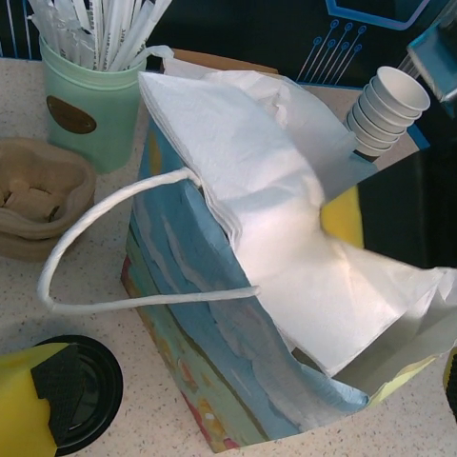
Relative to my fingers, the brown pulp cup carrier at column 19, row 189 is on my left.
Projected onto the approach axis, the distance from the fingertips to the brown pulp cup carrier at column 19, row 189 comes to 11.1in.
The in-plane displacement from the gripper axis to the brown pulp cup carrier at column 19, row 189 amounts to 9.8in left and 2.5in down.
